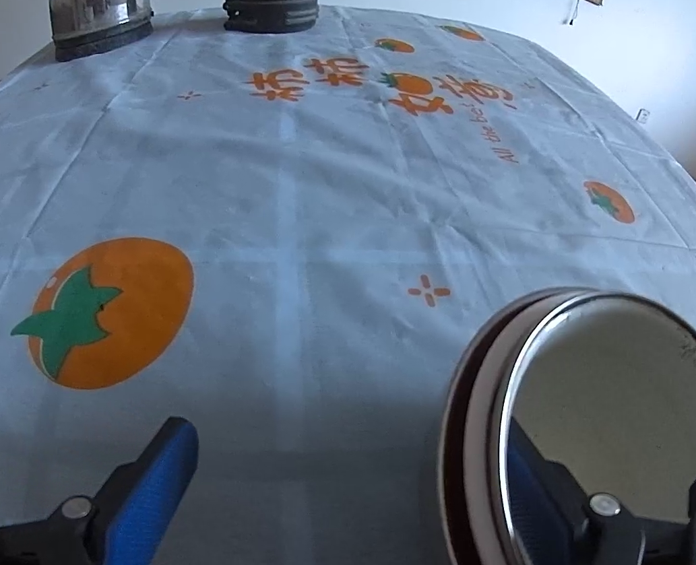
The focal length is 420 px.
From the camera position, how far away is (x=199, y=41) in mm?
443

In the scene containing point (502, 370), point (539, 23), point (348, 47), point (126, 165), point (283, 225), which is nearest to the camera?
point (502, 370)

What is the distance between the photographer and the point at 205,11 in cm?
58.4

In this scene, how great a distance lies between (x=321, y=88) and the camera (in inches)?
13.69

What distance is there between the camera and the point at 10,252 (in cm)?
18.7

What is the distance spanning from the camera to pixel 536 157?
1.038 ft

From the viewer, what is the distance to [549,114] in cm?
39.7

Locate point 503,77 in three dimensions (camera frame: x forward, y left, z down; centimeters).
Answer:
(45.9, -20.0, -26.8)

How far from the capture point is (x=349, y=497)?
13.2 centimetres

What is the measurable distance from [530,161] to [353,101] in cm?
15.8

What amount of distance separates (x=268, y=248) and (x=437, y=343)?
96 mm

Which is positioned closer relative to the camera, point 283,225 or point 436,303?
point 436,303

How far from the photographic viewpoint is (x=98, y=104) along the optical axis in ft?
1.035

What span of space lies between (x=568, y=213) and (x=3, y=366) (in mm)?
358

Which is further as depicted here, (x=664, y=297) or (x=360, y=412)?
(x=664, y=297)

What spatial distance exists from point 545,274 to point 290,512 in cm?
18.5

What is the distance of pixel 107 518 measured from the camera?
61 mm

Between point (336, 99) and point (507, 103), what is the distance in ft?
0.633

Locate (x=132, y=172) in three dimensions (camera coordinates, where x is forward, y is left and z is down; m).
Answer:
(0.241, 0.143, -0.075)

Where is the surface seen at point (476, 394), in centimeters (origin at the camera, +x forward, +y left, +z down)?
(8.8, -2.9, 2.5)

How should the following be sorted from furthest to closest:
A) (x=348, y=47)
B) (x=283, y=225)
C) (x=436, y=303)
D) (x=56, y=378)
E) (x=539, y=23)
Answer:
(x=539, y=23) > (x=348, y=47) > (x=283, y=225) > (x=436, y=303) > (x=56, y=378)

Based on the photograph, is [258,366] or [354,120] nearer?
[258,366]

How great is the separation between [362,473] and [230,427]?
0.052m
